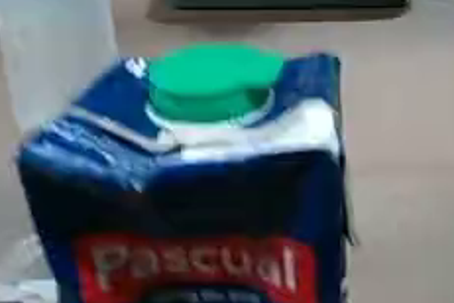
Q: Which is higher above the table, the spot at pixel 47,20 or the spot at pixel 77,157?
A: spot at pixel 77,157
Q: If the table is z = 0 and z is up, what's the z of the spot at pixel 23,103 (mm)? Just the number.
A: 131
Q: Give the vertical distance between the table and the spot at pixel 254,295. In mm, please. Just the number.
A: 162
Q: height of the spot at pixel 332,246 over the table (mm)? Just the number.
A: 177
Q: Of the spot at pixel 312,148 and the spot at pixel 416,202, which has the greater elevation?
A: spot at pixel 312,148
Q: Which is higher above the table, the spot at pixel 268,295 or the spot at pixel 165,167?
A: spot at pixel 165,167
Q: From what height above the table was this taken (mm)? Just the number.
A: 287
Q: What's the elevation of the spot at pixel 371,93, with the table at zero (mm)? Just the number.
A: 0
